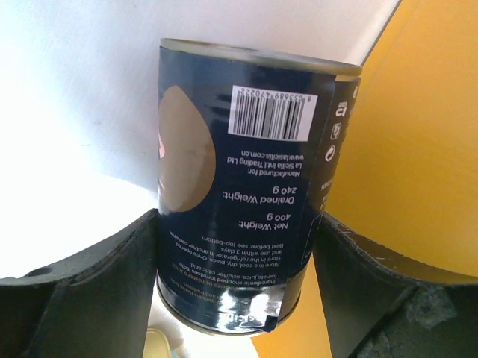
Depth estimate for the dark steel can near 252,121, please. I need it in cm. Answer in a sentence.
From the viewpoint of this photo, the dark steel can near 252,121 is 7.9cm away.
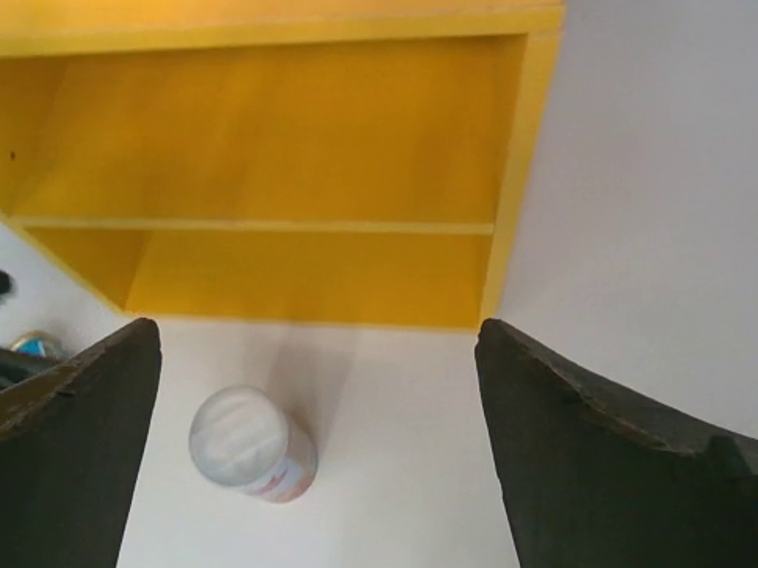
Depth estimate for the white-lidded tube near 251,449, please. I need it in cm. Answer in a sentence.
From the viewpoint of this photo, the white-lidded tube near 251,449 is 39.0cm away.
